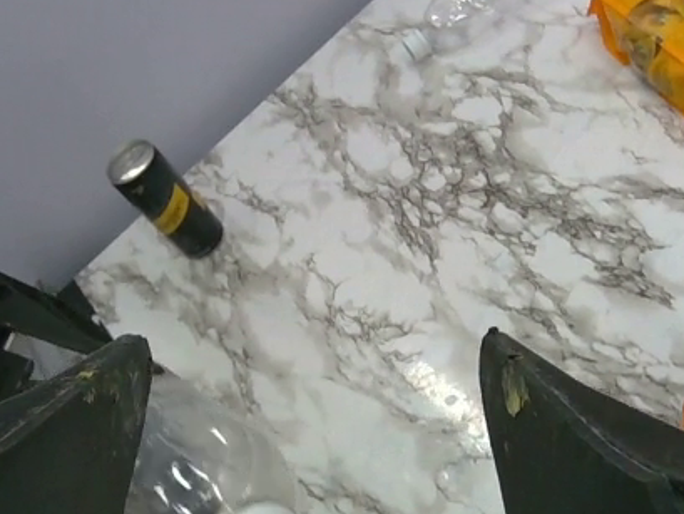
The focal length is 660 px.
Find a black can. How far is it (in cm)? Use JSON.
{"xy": [146, 179], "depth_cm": 63.2}
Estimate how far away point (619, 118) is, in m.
0.624
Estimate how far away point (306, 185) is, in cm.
73.8
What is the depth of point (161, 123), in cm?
81.3
